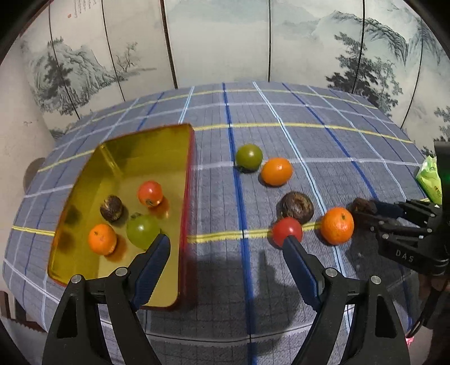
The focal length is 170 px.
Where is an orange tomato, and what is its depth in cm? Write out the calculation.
Location: (277, 170)
Edge pixels: (266, 161), (286, 181)
Span in pixels = sqrt((286 - 266)^2 + (181 - 161)^2) = 28 px
Physical span ≈ 3.4 cm
Depth = focal length * physical span / span in pixels = 170 * 3.4 / 28 = 20.6 cm
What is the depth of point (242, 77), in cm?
75.5
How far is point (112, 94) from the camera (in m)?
0.88
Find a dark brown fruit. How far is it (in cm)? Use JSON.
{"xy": [111, 209], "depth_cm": 18.4}
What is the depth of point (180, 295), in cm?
10.0
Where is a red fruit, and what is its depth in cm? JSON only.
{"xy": [288, 226], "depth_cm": 15.1}
